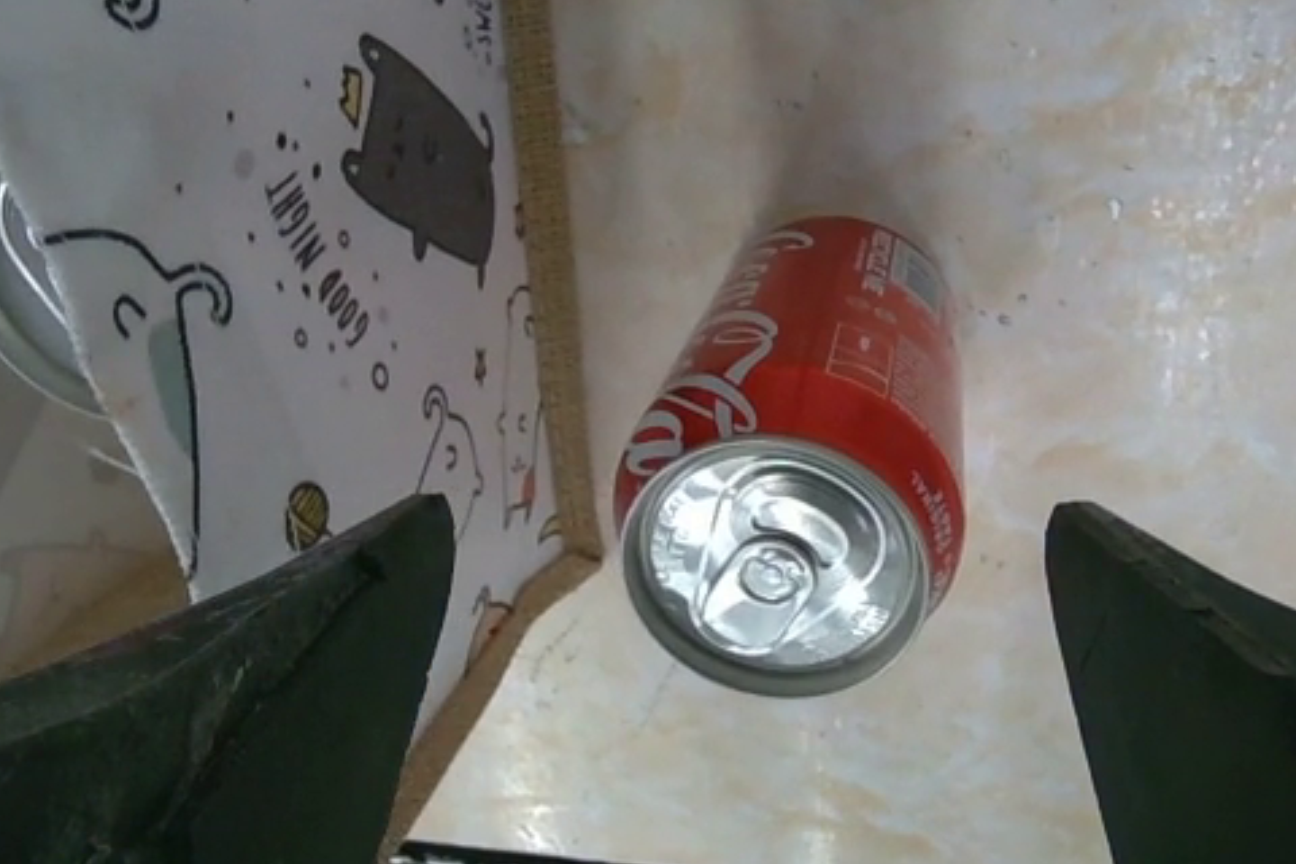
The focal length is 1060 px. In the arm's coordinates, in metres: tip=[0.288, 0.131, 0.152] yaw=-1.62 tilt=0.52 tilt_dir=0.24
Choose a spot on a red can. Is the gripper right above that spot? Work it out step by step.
Red can: pixel (792, 452)
Going straight down, the gripper lands at: (777, 433)
Offset right in the picture ≈ 0.002 m
Offset up in the picture ≈ -0.003 m
Picture right, in the arm's axes = (cos(yaw), sin(yaw)) = (cos(-1.62), sin(-1.62)) = (-0.049, -0.999)
Picture up, in the arm's axes = (-sin(yaw), cos(yaw)) = (0.999, -0.049)
Move = offset right × picture right + offset up × picture up = 0.002 × (-0.049, -0.999) + (-0.003) × (0.999, -0.049) = (-0.003, -0.002) m
New position = tip + move = (0.288, 0.131) + (-0.003, -0.002) = (0.285, 0.129) m
Distance to move = √((-0.003)² + (-0.002)²) = 0.004 m
Lined up (within 0.02 m)? 0.004 < 0.02, so yes
